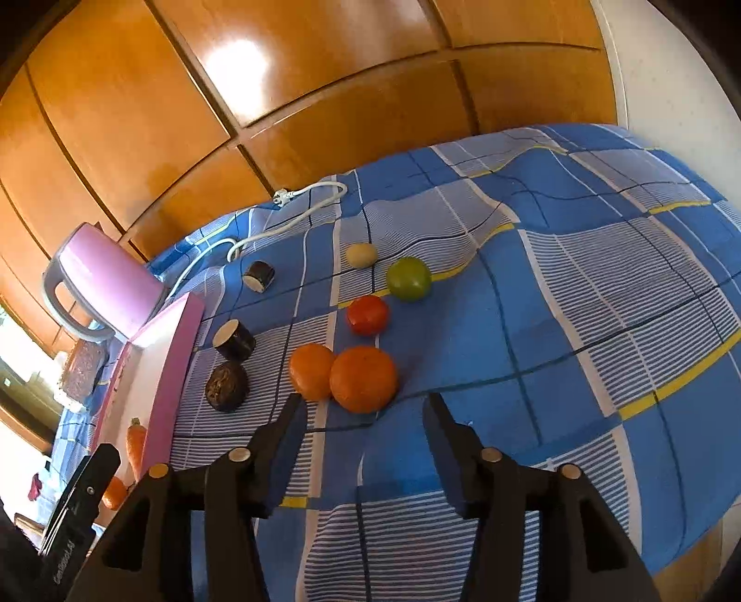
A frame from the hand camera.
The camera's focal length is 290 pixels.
<question>If a printed copy of the photo were rotated by 180 degrees twice, where would the carrot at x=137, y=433 be, left or right?</question>
<answer>Left</answer>
<question>Tapping the carrot on its left edge sends it which way, toward the centre or away from the centre of the image?</question>
<answer>Toward the centre</answer>
